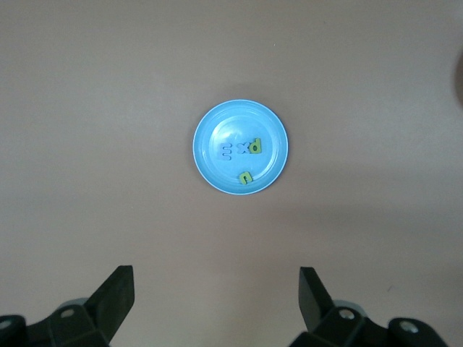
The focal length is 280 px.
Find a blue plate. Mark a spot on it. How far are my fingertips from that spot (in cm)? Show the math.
Where the fingertips would meet: pixel (216, 282), depth ≈ 16.4 cm
Blue plate: pixel (210, 130), depth ≈ 59.7 cm
Forward = object depth − fingertip depth = 59.7 − 16.4 = 43.3 cm
Right of the fingertips ≈ -3.8 cm
Down from the fingertips ≈ -16.0 cm
Distance = √(forward² + right² + down²) = √(43.3² + (-3.8)² + (-16.0)²) = 46.3 cm
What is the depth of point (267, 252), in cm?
64.1
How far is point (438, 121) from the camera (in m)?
0.587
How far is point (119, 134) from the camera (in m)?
0.619
